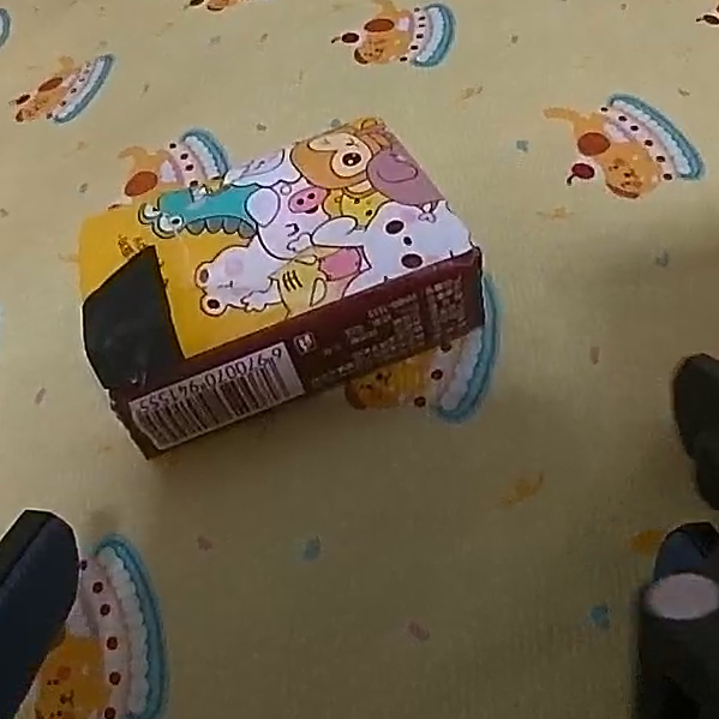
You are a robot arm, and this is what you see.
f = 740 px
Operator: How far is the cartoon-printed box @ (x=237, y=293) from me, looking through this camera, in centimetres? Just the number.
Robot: 13.4
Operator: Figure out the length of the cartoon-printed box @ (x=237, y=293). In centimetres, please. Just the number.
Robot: 7.4
